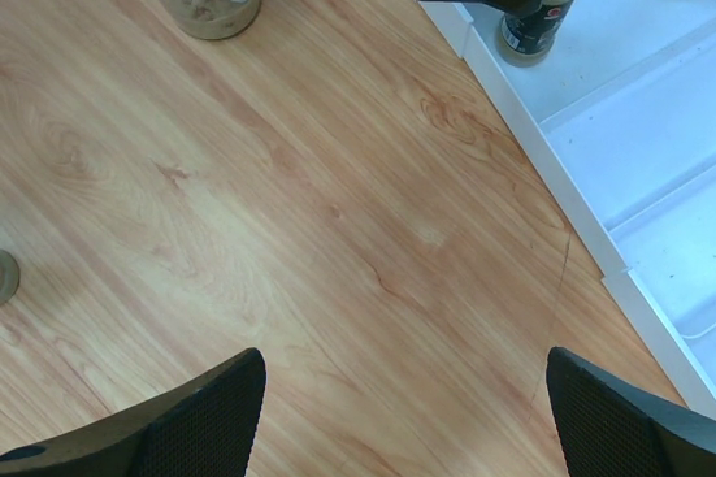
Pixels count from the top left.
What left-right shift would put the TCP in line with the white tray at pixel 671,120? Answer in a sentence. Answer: The sideways correction needed to align the end effector with the white tray at pixel 671,120 is 18.2 cm to the right.
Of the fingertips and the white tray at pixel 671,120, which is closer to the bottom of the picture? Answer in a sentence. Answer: The fingertips are closer to the bottom edge than the white tray at pixel 671,120.
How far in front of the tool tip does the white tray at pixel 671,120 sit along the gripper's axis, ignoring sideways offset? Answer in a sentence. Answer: Depth-wise, along the approach, the white tray at pixel 671,120 lies in front of the fingers by 23.5 cm.
